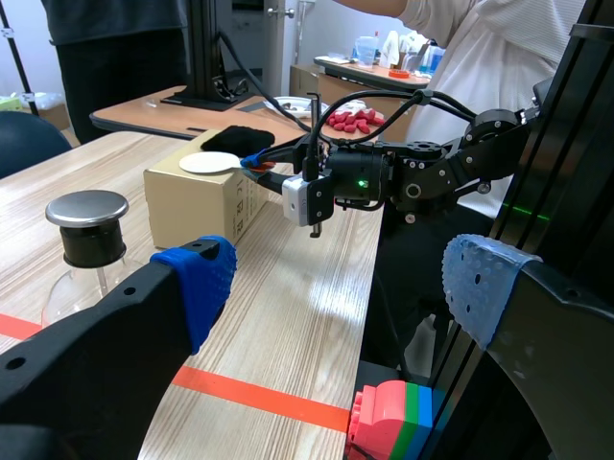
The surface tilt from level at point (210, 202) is 89 deg.
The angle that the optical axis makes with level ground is 32 deg.
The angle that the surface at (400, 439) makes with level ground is 88 deg.
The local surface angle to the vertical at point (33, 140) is 41 deg.
